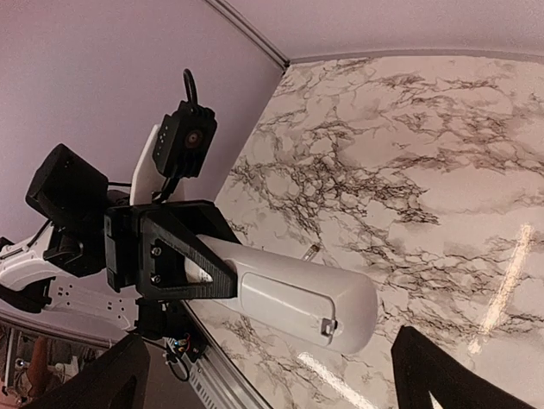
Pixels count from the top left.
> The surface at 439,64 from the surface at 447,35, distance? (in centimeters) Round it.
6
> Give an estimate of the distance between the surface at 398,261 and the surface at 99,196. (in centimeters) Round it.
38
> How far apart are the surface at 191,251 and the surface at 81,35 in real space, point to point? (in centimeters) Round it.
67
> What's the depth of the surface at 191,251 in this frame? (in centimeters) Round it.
18
